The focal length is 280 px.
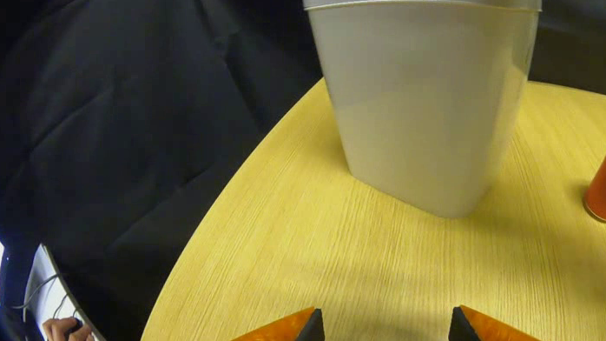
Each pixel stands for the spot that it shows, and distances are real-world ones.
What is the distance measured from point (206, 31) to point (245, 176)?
471 mm

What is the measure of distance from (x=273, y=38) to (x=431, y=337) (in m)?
0.694

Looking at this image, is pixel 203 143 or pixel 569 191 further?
pixel 203 143

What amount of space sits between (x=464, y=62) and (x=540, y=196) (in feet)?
0.741

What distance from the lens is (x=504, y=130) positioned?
0.212m

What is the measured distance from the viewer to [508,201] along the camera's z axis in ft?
0.815

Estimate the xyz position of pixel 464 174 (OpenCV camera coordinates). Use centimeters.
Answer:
(14.1, 0.1, 21.5)

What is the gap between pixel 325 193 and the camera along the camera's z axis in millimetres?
338

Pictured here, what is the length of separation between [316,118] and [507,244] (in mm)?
385

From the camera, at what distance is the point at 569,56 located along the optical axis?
1.126ft

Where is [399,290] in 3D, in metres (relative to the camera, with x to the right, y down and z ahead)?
(0.080, 0.121, 0.213)

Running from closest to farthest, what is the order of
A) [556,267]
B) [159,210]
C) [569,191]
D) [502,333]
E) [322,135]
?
[502,333] → [556,267] → [569,191] → [322,135] → [159,210]

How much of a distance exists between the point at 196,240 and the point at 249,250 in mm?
88

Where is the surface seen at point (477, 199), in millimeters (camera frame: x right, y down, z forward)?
(180, 32, 245)

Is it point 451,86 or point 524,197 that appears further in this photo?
point 524,197

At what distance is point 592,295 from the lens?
0.123 metres

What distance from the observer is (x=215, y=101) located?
65.9 cm

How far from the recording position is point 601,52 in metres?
0.284

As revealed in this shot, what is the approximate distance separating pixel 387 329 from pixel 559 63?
26.38 inches

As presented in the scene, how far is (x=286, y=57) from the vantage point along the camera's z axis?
637 millimetres

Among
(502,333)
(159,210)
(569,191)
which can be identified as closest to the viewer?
(502,333)

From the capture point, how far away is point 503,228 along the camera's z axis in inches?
8.85

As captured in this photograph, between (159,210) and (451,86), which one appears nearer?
(451,86)
